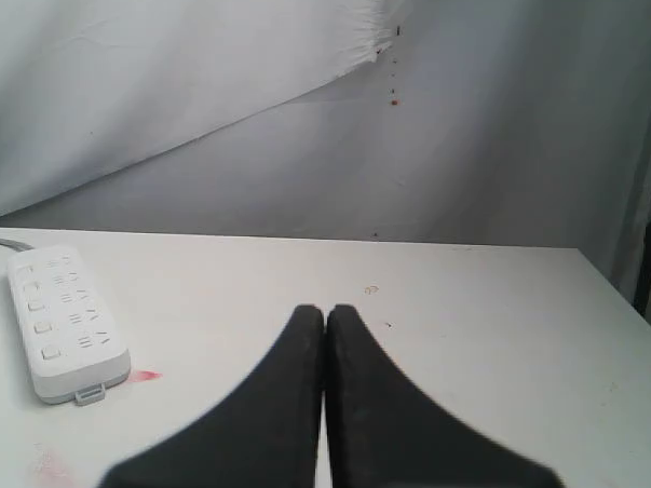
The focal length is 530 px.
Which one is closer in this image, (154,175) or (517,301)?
(517,301)

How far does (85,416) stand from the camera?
16.22 inches

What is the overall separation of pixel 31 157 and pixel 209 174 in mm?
317

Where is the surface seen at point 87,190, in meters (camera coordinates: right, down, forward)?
(-0.442, -0.100, 0.987)

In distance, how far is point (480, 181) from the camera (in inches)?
38.78

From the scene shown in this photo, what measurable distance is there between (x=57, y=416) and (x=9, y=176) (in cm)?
72.7

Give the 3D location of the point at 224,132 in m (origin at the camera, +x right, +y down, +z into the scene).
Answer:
(-0.181, -0.200, 0.942)

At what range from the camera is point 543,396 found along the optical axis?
45.4 centimetres

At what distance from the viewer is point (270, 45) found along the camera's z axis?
0.876 m

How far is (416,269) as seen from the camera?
0.651 meters

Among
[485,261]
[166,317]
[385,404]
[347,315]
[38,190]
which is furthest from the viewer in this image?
[38,190]

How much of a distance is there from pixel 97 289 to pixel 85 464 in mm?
252

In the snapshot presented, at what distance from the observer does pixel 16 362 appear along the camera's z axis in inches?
18.33

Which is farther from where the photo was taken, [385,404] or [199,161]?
[199,161]

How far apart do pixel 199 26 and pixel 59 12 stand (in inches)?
8.90

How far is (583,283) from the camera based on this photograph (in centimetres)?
63.5

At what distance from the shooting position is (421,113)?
93.6 centimetres

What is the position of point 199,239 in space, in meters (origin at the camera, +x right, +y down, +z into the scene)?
(-0.169, -0.007, 0.711)

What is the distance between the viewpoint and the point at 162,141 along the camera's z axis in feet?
3.102

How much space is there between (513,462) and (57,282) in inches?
22.11

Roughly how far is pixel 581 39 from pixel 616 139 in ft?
0.634

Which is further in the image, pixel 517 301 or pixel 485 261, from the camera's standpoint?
pixel 485 261

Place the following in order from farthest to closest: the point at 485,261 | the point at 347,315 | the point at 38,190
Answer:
the point at 38,190
the point at 485,261
the point at 347,315
